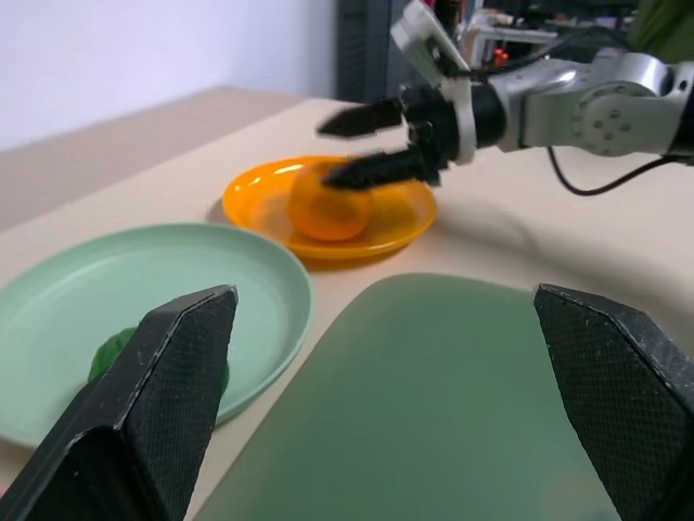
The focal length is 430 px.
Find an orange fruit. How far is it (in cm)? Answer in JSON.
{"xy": [326, 214], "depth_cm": 34.8}
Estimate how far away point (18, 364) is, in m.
0.246
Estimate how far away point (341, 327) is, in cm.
29.4
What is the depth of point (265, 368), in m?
0.250
